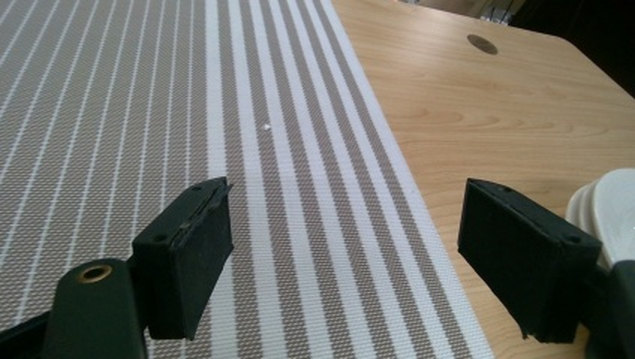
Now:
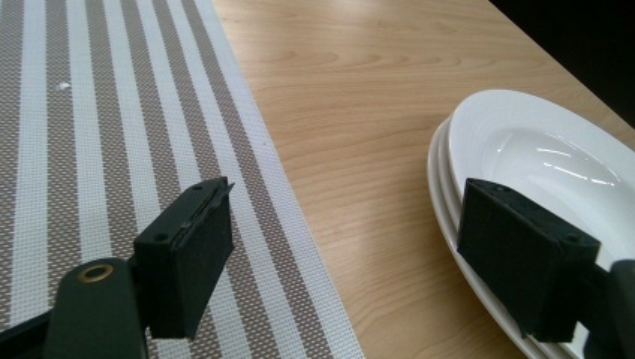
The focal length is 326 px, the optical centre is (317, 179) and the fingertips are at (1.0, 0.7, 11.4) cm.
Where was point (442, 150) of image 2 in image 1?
[584, 220]
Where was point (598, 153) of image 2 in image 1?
out of view
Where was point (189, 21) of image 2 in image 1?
[345, 79]
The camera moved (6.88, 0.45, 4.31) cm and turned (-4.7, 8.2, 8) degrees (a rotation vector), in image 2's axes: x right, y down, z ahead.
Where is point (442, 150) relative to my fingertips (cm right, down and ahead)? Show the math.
Same point in image 1: (584, 220)
Lens distortion: small
Without the rotation = (584, 220) rotated by (4.7, -8.2, -8) degrees = (514, 160)
Disparity in x = 514 - 442 = 72 px
Pixels from centre = 514 - 317 = 197 px
Depth = (focal length * move right - pixels from centre * move ahead) / disparity = (326 * 6.88 - 197 * 4.31) / 72 = (2242.88 - 849.07) / 72 = 1393.81 / 72 = 19.4 cm
Right of the camera = (x - centre x) * depth / focal length = (442 - 317) * 19.4 / 326 = 7.4 cm
Down from the camera = (y - centre y) * depth / focal length = (150 - 179) * 19.4 / 326 = -1.7 cm
From the fingertips = (right, down, depth) - fingertips = (7.4, -1.7, 19.4) - (1.0, 0.7, 11.4) = (6.4, -2.4, 8.0) cm
If I closed now, would that point be between the fingertips? no
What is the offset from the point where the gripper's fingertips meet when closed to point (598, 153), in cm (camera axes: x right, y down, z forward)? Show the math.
Same point in image 1: out of view, so can't triangulate
Depth ≈ 24.0 cm
Right of the camera ≈ 20.9 cm
Down from the camera ≈ -2.0 cm
From the fingertips = (right, down, depth) - fingertips = (20.9, -2.0, 24.0) - (1.0, 0.7, 11.4) = (19.9, -2.7, 12.6) cm
If I closed now, would that point be between the fingertips? no
